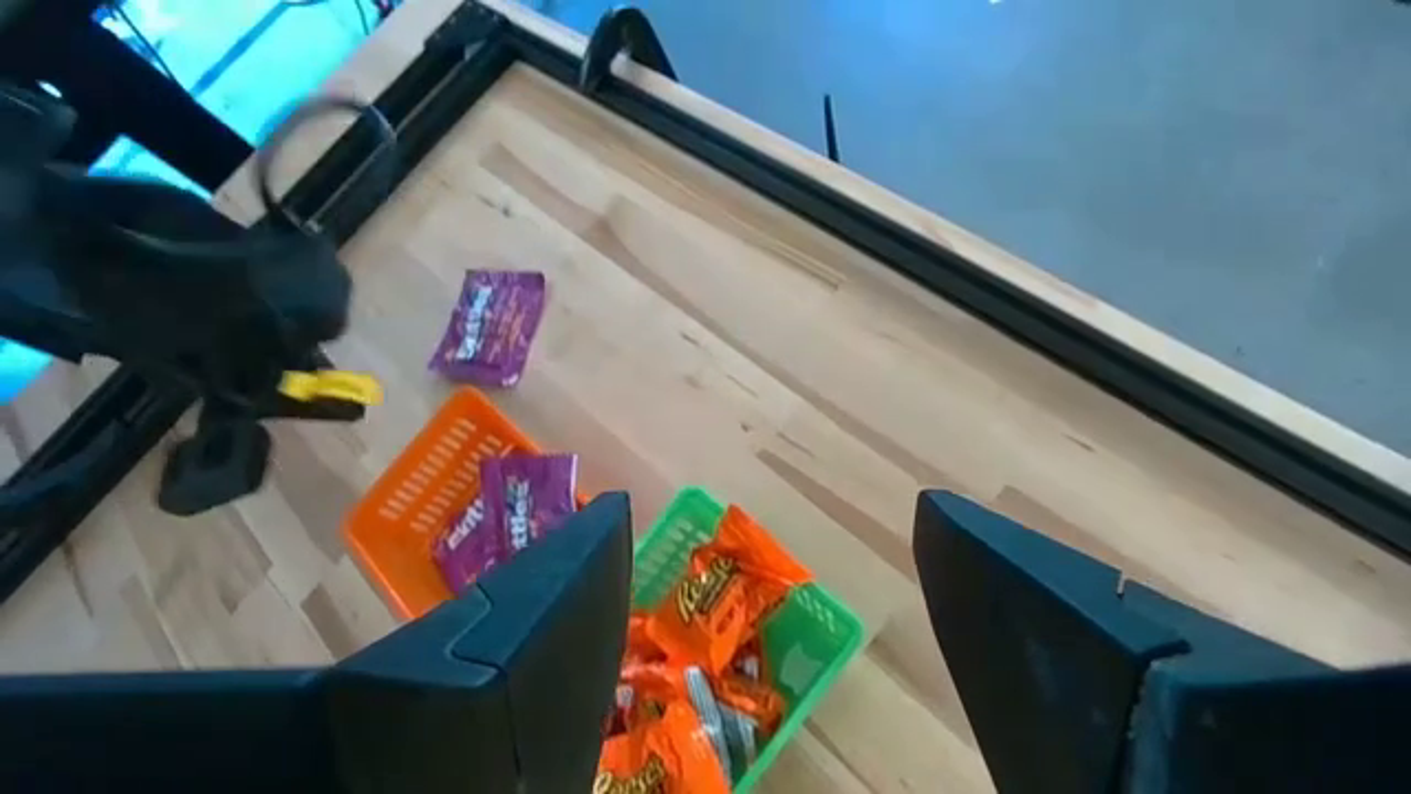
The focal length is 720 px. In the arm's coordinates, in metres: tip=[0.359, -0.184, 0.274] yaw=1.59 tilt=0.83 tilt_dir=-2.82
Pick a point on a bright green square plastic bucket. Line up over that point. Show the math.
Bright green square plastic bucket: at (816, 627)
Spot straight below the gripper: (919, 662)
Error right in the image ≈ -0.044 m
Error up in the image ≈ 0.015 m
Image right, in the arm's axes = (cos(yaw), sin(yaw)) = (cos(1.59), sin(1.59)) = (-0.019, 1.000)
Image up, in the arm's axes = (-sin(yaw), cos(yaw)) = (-1.000, -0.019)
Move = error right × image right + error up × image up = -0.044 × (-0.019, 1.000) + 0.015 × (-1.000, -0.019) = (-0.014, -0.044) m
Target = tip + move = (0.359, -0.184) + (-0.014, -0.044) = (0.345, -0.228) m
Distance to move = √((-0.014)² + (-0.044)²) = 0.046 m
Already lined up (within 0.02 m)? 0.046 ≥ 0.02, so no
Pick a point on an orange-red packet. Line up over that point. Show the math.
Orange-red packet: at (658, 759)
Spot straight below the gripper: (919, 662)
Error right in the image ≈ -0.111 m
Error up in the image ≈ -0.043 m
Image right, in the arm's axes = (cos(yaw), sin(yaw)) = (cos(1.59), sin(1.59)) = (-0.019, 1.000)
Image up, in the arm's axes = (-sin(yaw), cos(yaw)) = (-1.000, -0.019)
Move = error right × image right + error up × image up = -0.111 × (-0.019, 1.000) + (-0.043) × (-1.000, -0.019) = (0.045, -0.110) m
Target = tip + move = (0.359, -0.184) + (0.045, -0.110) = (0.404, -0.294) m
Distance to move = √(0.045² + (-0.110)²) = 0.119 m
Already lined up (within 0.02 m)? 0.119 ≥ 0.02, so no
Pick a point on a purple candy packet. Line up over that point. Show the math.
Purple candy packet: at (481, 351)
Spot straight below the gripper: (919, 662)
Error right in the image ≈ -0.273 m
Error up in the image ≈ 0.209 m
Image right, in the arm's axes = (cos(yaw), sin(yaw)) = (cos(1.59), sin(1.59)) = (-0.019, 1.000)
Image up, in the arm's axes = (-sin(yaw), cos(yaw)) = (-1.000, -0.019)
Move = error right × image right + error up × image up = -0.273 × (-0.019, 1.000) + 0.209 × (-1.000, -0.019) = (-0.204, -0.277) m
Target = tip + move = (0.359, -0.184) + (-0.204, -0.277) = (0.155, -0.461) m
Distance to move = √((-0.204)² + (-0.277)²) = 0.344 m
Already lined up (within 0.02 m)? 0.344 ≥ 0.02, so no
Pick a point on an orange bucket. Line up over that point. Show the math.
Orange bucket: at (424, 492)
Spot straight below the gripper: (919, 662)
Error right in the image ≈ -0.282 m
Error up in the image ≈ 0.101 m
Image right, in the arm's axes = (cos(yaw), sin(yaw)) = (cos(1.59), sin(1.59)) = (-0.019, 1.000)
Image up, in the arm's axes = (-sin(yaw), cos(yaw)) = (-1.000, -0.019)
Move = error right × image right + error up × image up = -0.282 × (-0.019, 1.000) + 0.101 × (-1.000, -0.019) = (-0.096, -0.284) m
Target = tip + move = (0.359, -0.184) + (-0.096, -0.284) = (0.263, -0.468) m
Distance to move = √((-0.096)² + (-0.284)²) = 0.300 m
Already lined up (within 0.02 m)? 0.300 ≥ 0.02, so no
